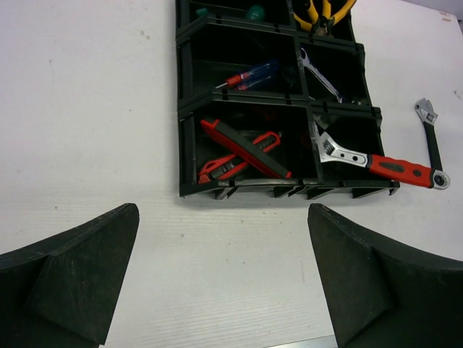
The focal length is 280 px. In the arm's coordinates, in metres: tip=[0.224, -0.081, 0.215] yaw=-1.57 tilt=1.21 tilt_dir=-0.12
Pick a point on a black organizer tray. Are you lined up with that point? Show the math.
Black organizer tray: at (219, 43)
Where the gripper would land if it went straight down: (177, 243)
Gap right in the picture ~ 0.042 m
Gap up in the picture ~ 0.288 m
Picture right, in the arm's axes = (cos(yaw), sin(yaw)) = (cos(-1.57), sin(-1.57)) = (0.001, -1.000)
Picture up, in the arm's axes = (-sin(yaw), cos(yaw)) = (1.000, 0.001)
Move = gap right * picture right + gap up * picture up = 0.042 * (0.001, -1.000) + 0.288 * (1.000, 0.001) = (0.288, -0.042) m
Target = tip + move = (0.224, -0.081) + (0.288, -0.042) = (0.512, -0.123) m
Distance to move = sqrt(0.288**2 + (-0.042)**2) = 0.291 m
Lined up (within 0.02 m)? 0.291 >= 0.02, so no
